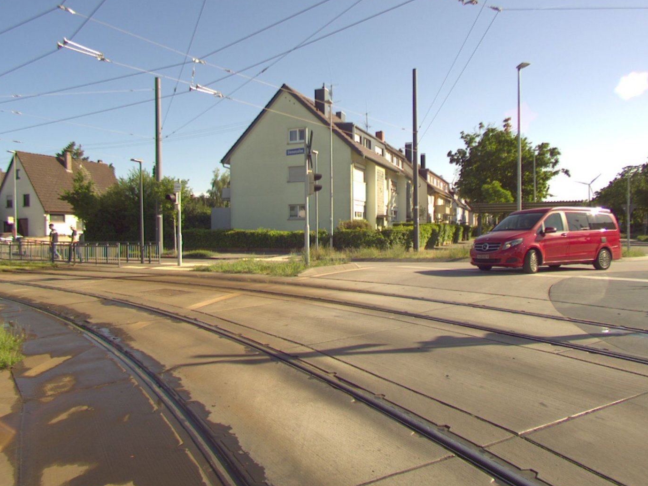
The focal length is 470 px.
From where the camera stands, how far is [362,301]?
9150 mm

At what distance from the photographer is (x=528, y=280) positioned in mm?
11502

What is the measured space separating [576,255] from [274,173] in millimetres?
24283

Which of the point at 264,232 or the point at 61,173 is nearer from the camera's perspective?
the point at 264,232

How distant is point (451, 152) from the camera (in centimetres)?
4796

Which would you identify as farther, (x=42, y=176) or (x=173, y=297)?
(x=42, y=176)

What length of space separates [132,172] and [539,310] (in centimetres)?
3413

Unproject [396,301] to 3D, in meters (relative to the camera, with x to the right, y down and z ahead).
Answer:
(1.38, 1.07, 9.00)

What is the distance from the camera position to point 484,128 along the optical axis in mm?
48610

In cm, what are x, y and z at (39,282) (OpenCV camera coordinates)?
(-851, 115, 1375)

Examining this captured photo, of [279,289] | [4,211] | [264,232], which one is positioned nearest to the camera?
[279,289]

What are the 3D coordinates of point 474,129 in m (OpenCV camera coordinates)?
(15.63, -11.48, 48.96)

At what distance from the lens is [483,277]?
12.4m

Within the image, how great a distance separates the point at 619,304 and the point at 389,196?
35250 millimetres

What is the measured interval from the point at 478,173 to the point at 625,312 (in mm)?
41071

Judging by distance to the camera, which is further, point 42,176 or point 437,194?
point 437,194

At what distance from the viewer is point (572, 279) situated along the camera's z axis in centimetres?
1108

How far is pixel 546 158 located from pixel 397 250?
85.2 ft

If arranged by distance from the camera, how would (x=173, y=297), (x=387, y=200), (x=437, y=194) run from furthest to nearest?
(x=437, y=194) → (x=387, y=200) → (x=173, y=297)

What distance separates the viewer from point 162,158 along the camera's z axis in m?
29.2

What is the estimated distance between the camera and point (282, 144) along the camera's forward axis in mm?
34816

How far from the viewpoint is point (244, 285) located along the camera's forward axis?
39.6 feet

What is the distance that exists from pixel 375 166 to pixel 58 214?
34.7 meters
